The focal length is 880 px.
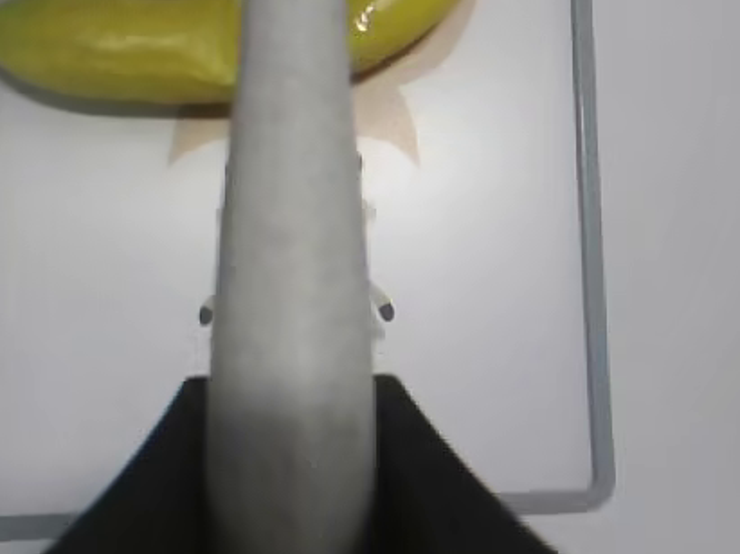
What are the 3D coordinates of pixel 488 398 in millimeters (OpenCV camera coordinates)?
(41, 43, 315)

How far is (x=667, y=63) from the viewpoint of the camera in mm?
326

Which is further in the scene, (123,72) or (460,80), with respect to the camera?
(460,80)

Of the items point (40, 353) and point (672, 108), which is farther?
point (672, 108)

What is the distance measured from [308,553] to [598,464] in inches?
9.71

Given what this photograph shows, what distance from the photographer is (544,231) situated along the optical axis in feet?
1.05

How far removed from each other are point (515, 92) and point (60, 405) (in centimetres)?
19.4

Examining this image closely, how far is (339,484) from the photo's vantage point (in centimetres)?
9.4

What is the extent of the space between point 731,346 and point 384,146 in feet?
0.47

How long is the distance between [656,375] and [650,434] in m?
0.02

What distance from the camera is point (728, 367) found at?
0.33 meters

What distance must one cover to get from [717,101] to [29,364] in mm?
260

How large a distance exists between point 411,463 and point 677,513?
0.856 ft

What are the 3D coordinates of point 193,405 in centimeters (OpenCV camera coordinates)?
(-2.2, 1.6, 11.1)

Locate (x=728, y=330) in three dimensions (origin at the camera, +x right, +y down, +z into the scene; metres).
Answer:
(0.127, 0.019, 0.328)

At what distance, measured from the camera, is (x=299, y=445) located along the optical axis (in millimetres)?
94

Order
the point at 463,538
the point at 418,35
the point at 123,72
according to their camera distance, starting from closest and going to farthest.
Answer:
the point at 463,538, the point at 123,72, the point at 418,35

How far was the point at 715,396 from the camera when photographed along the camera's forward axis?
32.7cm

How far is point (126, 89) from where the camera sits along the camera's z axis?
0.28m

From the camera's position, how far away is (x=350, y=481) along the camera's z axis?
0.10 m

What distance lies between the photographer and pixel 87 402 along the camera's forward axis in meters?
0.30

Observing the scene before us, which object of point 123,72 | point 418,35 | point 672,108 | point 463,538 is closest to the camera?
point 463,538
